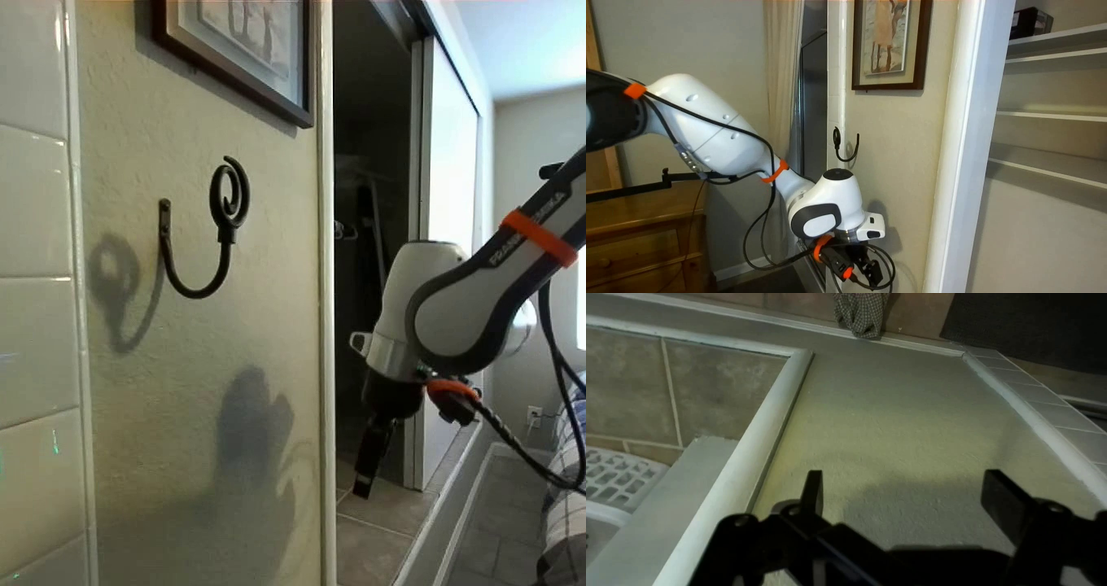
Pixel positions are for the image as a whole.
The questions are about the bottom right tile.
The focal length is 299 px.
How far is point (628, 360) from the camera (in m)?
0.707
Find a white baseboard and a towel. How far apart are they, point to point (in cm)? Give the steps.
White baseboard: at (923, 346), depth ≈ 94.0 cm
Towel: at (862, 313), depth ≈ 93.4 cm
Gap in the image plane ≈ 22.0 cm
Depth gap = 94.0 - 93.4 = 0.6 cm
Total distance = √(gap in the image plane² + depth gap²) = √(22.0² + 0.6²) = 22.0 cm
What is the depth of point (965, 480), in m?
0.395
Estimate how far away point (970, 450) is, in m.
0.460
